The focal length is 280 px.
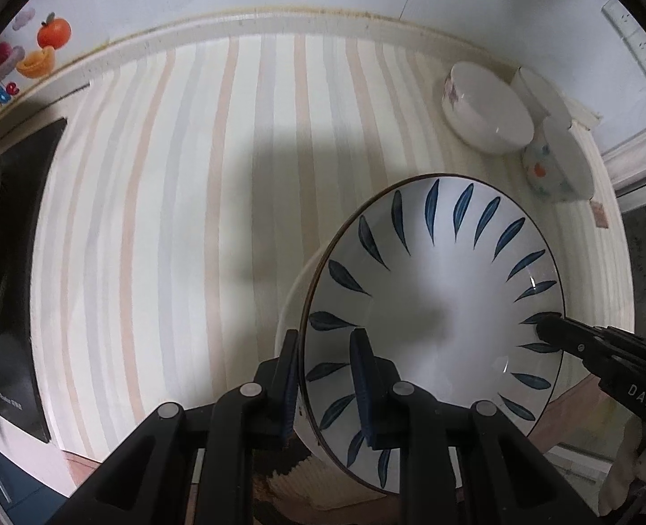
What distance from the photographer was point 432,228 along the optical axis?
0.135 metres

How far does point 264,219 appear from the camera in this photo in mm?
207

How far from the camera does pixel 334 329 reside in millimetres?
116

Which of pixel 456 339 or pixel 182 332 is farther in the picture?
pixel 182 332

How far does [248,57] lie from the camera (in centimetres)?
23.3

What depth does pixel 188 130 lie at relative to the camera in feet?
0.693

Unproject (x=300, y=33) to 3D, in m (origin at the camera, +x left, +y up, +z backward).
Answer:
(0.027, 0.272, -0.242)

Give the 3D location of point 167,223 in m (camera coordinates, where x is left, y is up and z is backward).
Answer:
(0.127, 0.032, -0.196)

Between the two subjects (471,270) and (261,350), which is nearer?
(471,270)

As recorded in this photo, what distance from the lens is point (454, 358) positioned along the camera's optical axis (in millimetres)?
144

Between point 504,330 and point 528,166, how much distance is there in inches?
9.15

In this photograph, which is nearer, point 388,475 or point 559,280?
point 388,475

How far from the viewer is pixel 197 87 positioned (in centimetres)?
22.0

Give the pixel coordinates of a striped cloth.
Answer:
(188,211)

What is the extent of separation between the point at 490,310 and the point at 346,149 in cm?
17.4

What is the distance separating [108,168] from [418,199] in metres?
0.273

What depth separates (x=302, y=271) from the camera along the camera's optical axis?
203mm

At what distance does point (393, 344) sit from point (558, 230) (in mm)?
306
